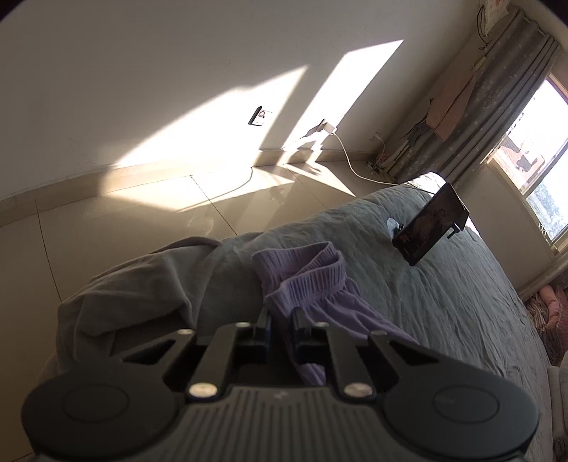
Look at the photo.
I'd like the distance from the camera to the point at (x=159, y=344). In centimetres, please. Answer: Maybe 8.0 cm.
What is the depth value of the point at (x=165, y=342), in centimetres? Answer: It's about 8.2 cm away.
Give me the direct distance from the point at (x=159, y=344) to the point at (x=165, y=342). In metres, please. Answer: Roughly 0.002 m in a straight line.
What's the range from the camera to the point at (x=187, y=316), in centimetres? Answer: It's roughly 15.2 cm from the lens.
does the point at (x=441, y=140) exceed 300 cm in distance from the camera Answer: no
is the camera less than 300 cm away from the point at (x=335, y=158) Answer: yes
